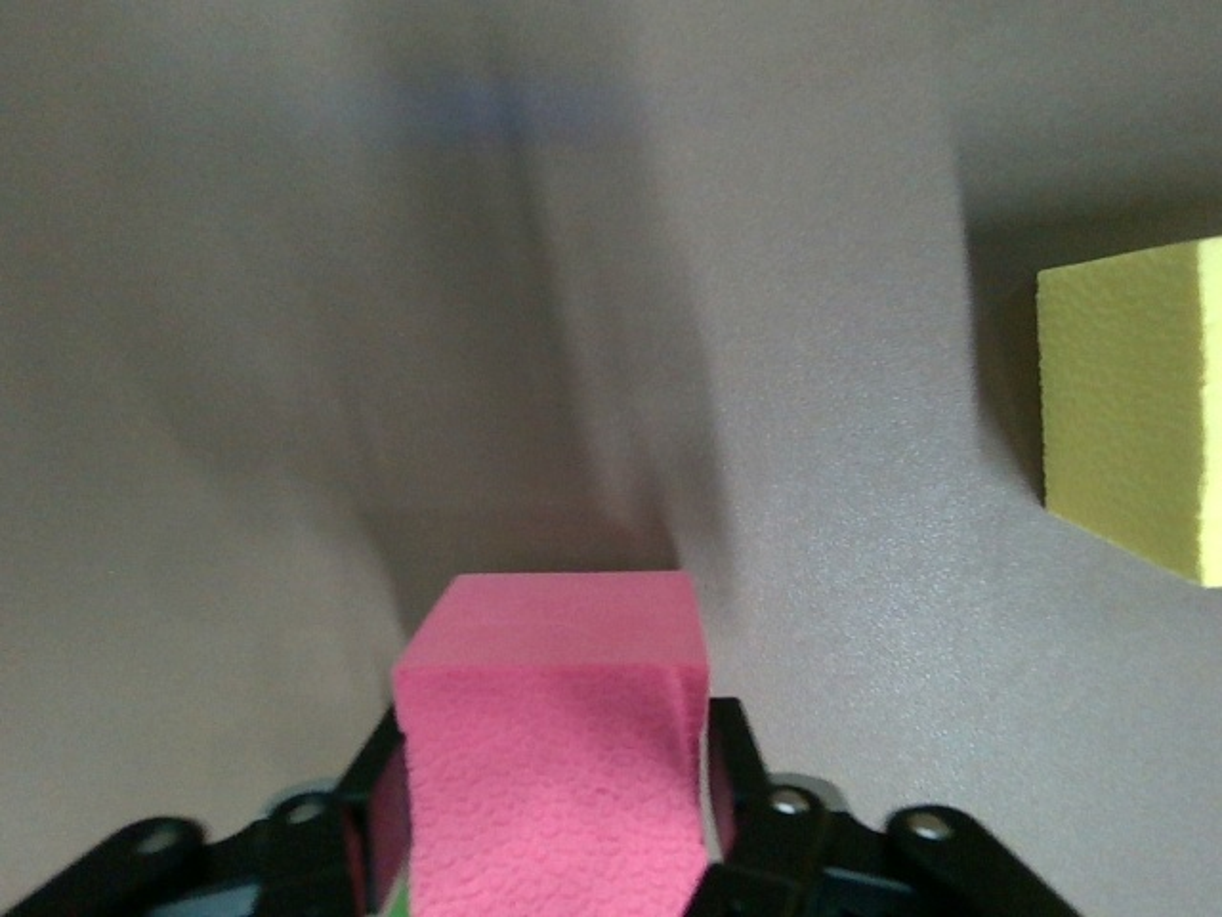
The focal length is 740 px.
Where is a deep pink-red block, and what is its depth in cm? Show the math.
Location: (554, 688)
Endpoints: (407, 745), (697, 745)
Apparent size = 697 - 407 = 290 px
True size: about 5.5 cm
Distance from the camera = focal length * true size / apparent size = 740 * 5.5 / 290 = 14.0 cm
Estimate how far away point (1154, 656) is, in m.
0.188
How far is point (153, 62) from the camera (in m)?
0.188
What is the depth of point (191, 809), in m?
0.220
